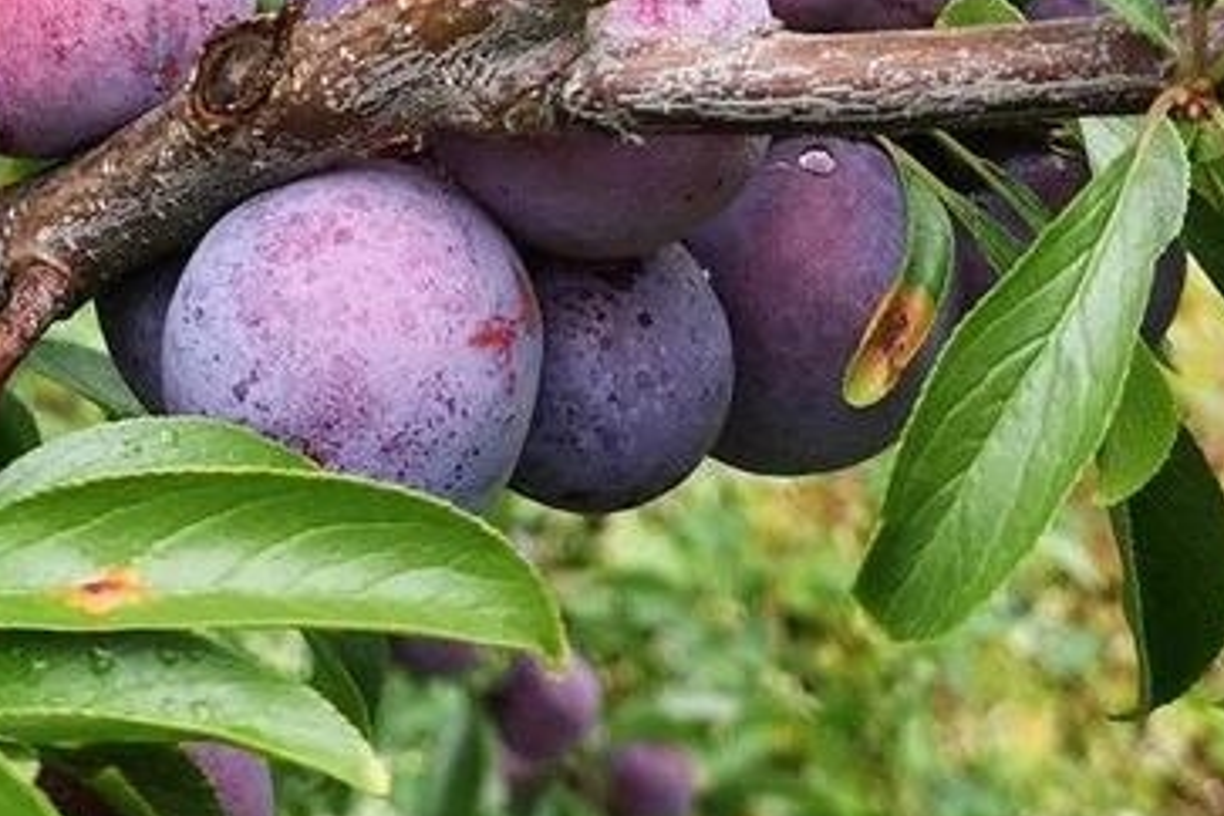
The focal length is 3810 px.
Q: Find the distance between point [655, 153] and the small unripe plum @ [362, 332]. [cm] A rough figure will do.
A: Best guess: 4 centimetres.
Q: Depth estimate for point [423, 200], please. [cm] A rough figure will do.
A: It's 46 centimetres away.
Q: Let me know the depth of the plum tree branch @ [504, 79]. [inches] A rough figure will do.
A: Roughly 18 inches from the viewpoint.
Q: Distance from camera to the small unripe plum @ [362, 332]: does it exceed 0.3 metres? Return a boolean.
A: true
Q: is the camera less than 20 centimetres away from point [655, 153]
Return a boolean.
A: false
